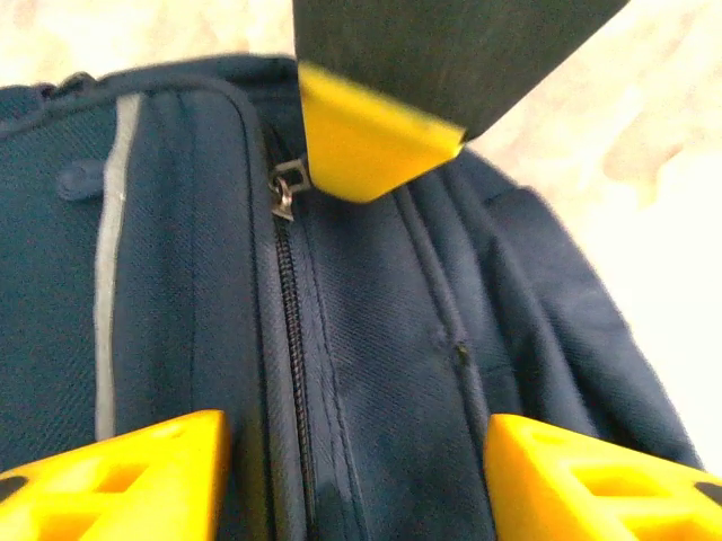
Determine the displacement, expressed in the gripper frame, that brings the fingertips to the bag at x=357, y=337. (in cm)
0.0 to the left, then 0.7 up, then 2.7 forward
